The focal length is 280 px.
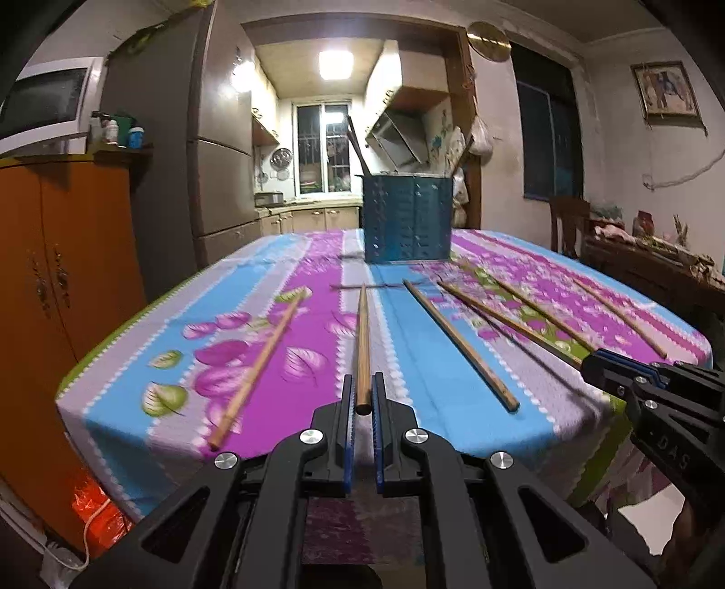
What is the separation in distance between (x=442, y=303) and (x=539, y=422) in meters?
0.177

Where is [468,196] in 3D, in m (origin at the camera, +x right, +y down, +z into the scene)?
(0.677, -0.713, 1.579)

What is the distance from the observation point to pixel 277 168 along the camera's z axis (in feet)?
10.537

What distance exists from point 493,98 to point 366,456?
2.035m

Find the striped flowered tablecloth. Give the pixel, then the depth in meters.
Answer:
(408, 363), 0.191 meters

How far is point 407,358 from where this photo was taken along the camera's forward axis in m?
0.197

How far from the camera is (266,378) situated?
0.178 metres

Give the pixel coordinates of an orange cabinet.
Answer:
(64, 281)

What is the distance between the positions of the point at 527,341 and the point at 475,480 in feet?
0.589

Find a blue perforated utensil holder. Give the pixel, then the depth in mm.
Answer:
(407, 219), 412 mm

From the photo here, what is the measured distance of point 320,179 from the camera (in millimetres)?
3479

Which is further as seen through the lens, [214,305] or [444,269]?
[444,269]

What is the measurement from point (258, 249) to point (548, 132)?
2244 mm

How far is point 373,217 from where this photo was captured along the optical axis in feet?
1.364

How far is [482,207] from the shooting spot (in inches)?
60.78

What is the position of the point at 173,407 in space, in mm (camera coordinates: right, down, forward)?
(-122, 64, 144)

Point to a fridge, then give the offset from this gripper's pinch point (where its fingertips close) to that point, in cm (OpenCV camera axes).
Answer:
[213,150], offset (-55.4, -62.8, 68.3)

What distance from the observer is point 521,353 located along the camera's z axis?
0.191 metres

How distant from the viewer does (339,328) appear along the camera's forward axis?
24.3 centimetres

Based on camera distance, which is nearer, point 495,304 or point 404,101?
point 495,304

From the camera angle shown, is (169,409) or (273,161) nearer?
(169,409)
